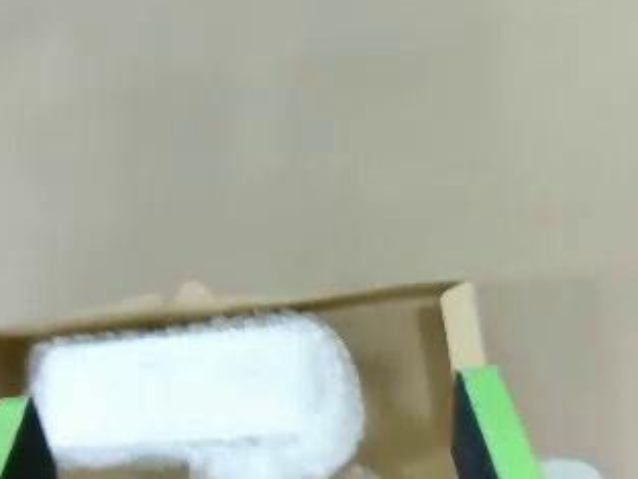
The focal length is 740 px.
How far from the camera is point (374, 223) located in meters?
0.400

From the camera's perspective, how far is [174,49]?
41.8cm

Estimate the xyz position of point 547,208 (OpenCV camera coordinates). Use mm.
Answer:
(125, -16, 394)

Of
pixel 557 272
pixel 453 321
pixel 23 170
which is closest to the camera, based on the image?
pixel 453 321

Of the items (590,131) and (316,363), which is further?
(590,131)

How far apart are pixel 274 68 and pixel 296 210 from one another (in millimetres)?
83

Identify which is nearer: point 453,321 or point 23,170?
point 453,321

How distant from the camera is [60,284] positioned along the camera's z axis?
1.343 feet

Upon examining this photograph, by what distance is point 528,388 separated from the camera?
38.5 centimetres

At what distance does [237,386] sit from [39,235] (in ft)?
0.572

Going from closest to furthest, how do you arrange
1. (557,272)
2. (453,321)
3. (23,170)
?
1. (453,321)
2. (557,272)
3. (23,170)

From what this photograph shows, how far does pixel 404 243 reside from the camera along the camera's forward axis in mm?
398

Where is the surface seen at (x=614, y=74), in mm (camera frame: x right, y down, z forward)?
(172, -92, 398)

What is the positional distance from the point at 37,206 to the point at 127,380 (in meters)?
0.149

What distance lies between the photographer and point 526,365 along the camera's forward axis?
38.7cm

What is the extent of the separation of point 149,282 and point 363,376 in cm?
12.9

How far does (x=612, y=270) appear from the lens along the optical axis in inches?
15.29

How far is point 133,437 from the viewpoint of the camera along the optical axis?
0.314 metres

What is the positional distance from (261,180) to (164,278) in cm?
7.7

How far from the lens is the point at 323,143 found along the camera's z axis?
1.332 ft

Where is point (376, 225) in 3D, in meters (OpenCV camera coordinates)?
(0.031, -0.008, 0.400)

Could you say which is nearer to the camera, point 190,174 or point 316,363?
point 316,363

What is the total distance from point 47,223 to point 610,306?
0.323 m
